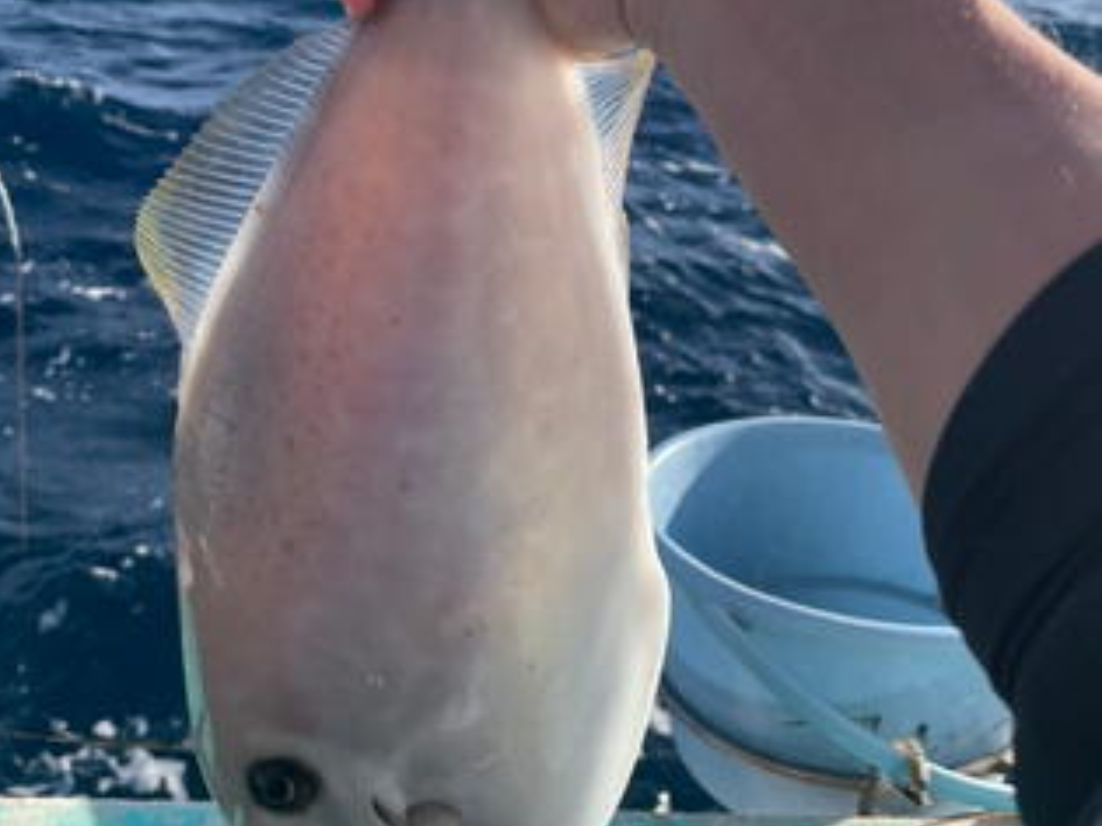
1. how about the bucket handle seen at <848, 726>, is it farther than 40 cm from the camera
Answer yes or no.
yes
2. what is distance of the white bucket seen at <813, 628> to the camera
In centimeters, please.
107.2 cm
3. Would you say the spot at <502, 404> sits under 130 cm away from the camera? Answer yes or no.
yes
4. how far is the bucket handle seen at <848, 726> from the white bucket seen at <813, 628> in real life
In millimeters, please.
86 mm
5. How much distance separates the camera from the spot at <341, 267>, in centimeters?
56.2 cm
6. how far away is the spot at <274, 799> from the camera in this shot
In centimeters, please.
57.0 cm
